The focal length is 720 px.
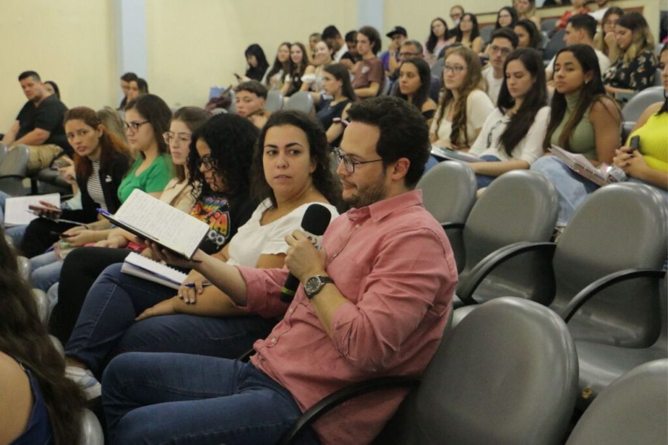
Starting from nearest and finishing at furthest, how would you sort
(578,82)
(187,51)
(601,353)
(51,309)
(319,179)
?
(601,353) → (319,179) → (51,309) → (578,82) → (187,51)

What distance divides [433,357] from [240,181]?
4.23 ft

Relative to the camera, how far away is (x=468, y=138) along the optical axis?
4.19 meters

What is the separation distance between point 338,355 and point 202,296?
26.6 inches

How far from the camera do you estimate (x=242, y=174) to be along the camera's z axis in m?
2.61

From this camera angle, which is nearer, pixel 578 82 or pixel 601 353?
pixel 601 353

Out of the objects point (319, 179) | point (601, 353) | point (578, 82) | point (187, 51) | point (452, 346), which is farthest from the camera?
point (187, 51)

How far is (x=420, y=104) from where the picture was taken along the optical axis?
15.0 ft

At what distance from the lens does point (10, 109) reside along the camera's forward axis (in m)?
7.90

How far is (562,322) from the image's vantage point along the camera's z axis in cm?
136

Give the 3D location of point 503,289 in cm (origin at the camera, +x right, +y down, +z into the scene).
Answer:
(63, 25, 266)

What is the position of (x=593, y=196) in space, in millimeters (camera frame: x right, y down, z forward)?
(848, -86, 2354)

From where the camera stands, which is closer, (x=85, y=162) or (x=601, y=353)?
(x=601, y=353)

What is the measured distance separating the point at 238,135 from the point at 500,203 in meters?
1.02

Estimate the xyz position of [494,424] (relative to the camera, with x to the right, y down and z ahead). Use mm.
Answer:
(295, 370, 1318)

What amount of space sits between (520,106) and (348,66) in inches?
166

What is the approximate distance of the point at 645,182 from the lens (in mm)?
2824

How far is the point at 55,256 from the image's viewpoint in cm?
330

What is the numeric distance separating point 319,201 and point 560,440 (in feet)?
3.78

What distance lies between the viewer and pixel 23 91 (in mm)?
7215

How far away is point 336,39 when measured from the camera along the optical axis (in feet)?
28.6

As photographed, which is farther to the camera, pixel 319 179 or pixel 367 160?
pixel 319 179

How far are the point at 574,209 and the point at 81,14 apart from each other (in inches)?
277
